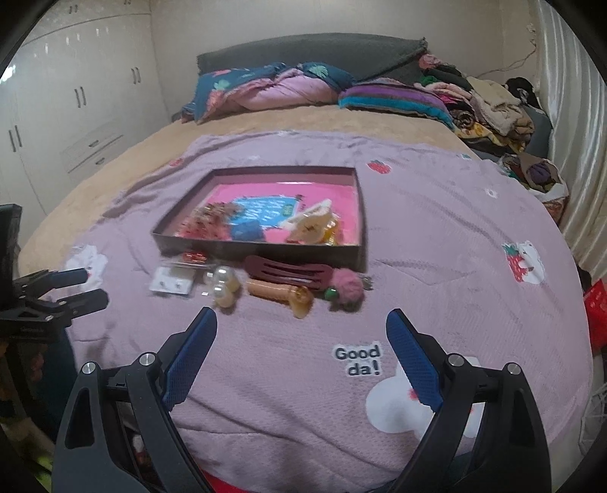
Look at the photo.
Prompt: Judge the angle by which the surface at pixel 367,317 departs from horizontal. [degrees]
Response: 0 deg

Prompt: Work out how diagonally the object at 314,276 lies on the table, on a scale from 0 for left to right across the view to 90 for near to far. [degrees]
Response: 12 deg

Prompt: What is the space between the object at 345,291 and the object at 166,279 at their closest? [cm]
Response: 17 centimetres

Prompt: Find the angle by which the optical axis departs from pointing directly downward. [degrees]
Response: 46 deg

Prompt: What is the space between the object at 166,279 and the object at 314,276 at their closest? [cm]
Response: 7 centimetres

